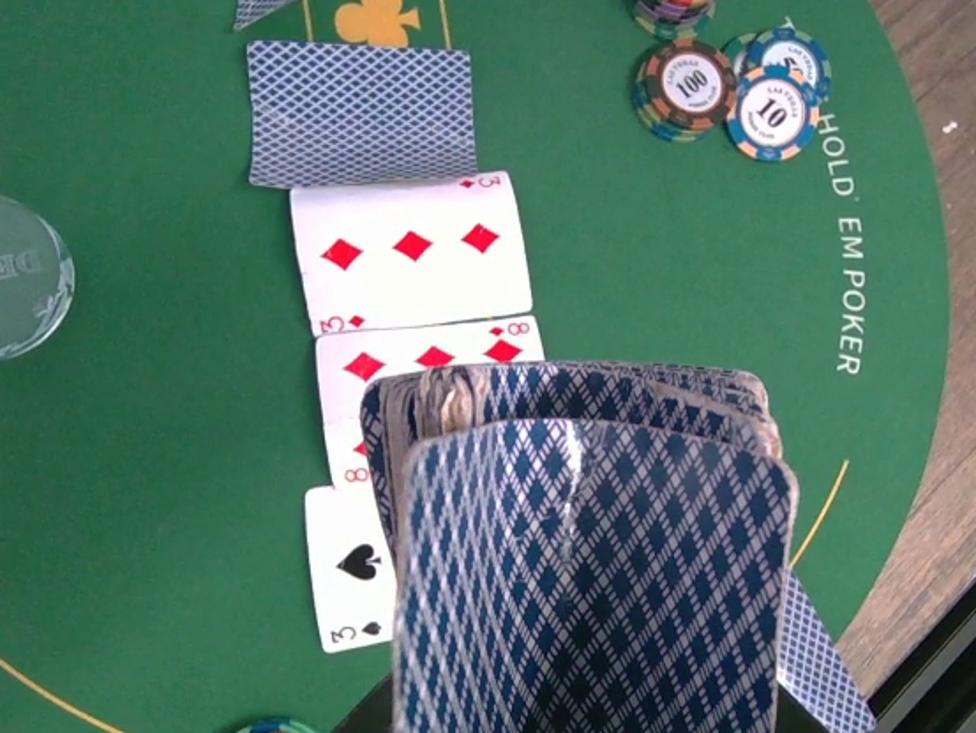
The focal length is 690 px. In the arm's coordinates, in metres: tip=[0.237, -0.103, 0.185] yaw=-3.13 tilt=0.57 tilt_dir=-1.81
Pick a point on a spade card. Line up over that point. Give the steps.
Spade card: pixel (350, 562)
Spot straight below the gripper: (576, 680)
Offset right in the image ≈ -0.057 m
Offset up in the image ≈ 0.005 m
Image right, in the arm's axes = (cos(yaw), sin(yaw)) = (cos(-3.13), sin(-3.13)) = (-1.000, -0.012)
Image up, in the arm's axes = (-sin(yaw), cos(yaw)) = (0.012, -1.000)
Move = offset right · image right + offset up · image up = -0.057 · (-1.000, -0.012) + 0.005 · (0.012, -1.000) = (0.057, -0.004) m
New position = tip + move = (0.237, -0.103) + (0.057, -0.004) = (0.294, -0.107) m
Distance to move = √(0.057² + (-0.004)²) = 0.057 m
Lined up to begin with (within 0.02 m)? 0.057 ≥ 0.02, so no
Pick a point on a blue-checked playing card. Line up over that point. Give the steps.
Blue-checked playing card: pixel (593, 581)
Spot straight below the gripper: (576, 680)
Offset right in the image ≈ -0.002 m
Offset up in the image ≈ 0.016 m
Image right, in the arm's axes = (cos(yaw), sin(yaw)) = (cos(-3.13), sin(-3.13)) = (-1.000, -0.012)
Image up, in the arm's axes = (-sin(yaw), cos(yaw)) = (0.012, -1.000)
Move = offset right · image right + offset up · image up = -0.002 · (-1.000, -0.012) + 0.016 · (0.012, -1.000) = (0.002, -0.016) m
New position = tip + move = (0.237, -0.103) + (0.002, -0.016) = (0.239, -0.119) m
Distance to move = √(0.002² + (-0.016)²) = 0.016 m
Lined up to begin with (within 0.02 m)? 0.016 < 0.02, so yes
